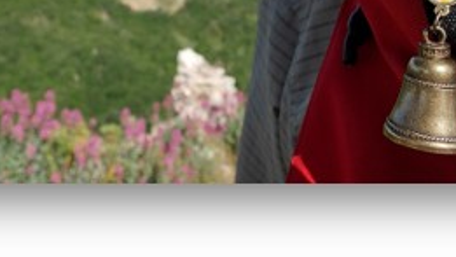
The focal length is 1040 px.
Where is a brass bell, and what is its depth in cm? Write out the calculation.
Location: (430, 102)
Endpoints: (428, 151), (432, 27)
Size in the image = √((432 − 428)² + (151 − 27)²) = 124 px
Actual size ≈ 3.5 cm
Distance from the camera = focal length × actual size ÷ size in the image = 1040 × 3.5 ÷ 124 = 29.4 cm
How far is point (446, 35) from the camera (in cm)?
29.3
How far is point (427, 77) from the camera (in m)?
0.291
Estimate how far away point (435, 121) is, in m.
0.292
